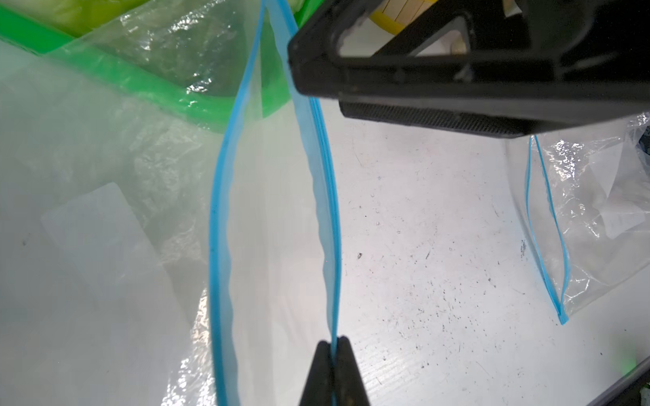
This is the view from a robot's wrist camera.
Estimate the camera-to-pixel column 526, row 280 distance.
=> Depth: 32.6 centimetres.
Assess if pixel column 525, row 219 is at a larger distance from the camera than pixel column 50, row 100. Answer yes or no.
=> Yes
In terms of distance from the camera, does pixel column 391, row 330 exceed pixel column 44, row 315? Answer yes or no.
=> Yes
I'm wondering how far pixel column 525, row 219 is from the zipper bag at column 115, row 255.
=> Close to 44.9 centimetres.
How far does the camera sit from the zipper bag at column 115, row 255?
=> The depth is 21.0 centimetres.
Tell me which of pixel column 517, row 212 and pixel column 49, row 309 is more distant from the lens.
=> It would be pixel column 517, row 212.
